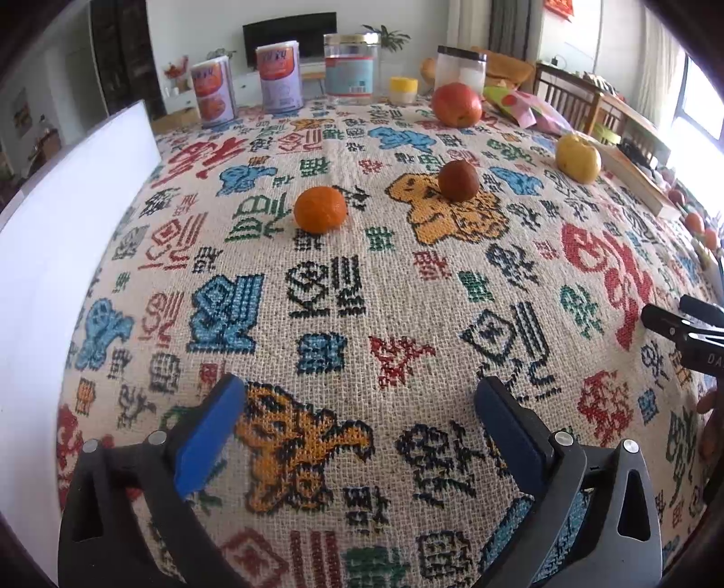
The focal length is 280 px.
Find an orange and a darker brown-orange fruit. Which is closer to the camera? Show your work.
Orange: at (320, 209), depth ≈ 15.5 cm
Darker brown-orange fruit: at (458, 182), depth ≈ 17.8 cm
Compare the depths: 15.5 < 17.8
Answer: orange
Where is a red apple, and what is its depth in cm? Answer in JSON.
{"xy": [456, 105], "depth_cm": 27.0}
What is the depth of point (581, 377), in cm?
10.9
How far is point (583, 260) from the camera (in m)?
0.161
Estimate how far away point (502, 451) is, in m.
0.078
